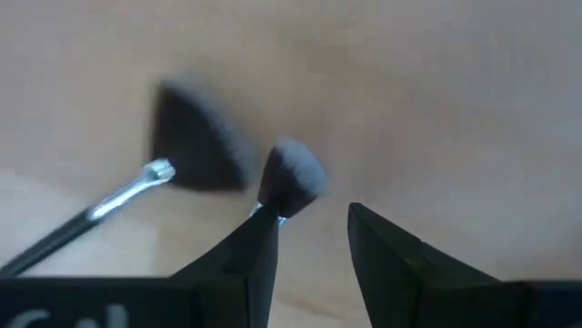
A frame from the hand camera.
Tell me: which way should the gripper move sideways to avoid the dark fan-headed brush located at (196,149), left or right?

Right.

Pick the round-tufted brush located at (293,178) as your reference: is the dark fan-headed brush located at (196,149) to the left or to the right in the frame?

Left.

Should the gripper go down or up in the frame to widen its gap from the round-tufted brush located at (293,178)?

Down.

Considering only up and down in the image, which one takes the gripper away from the dark fan-headed brush located at (196,149)?

Down.

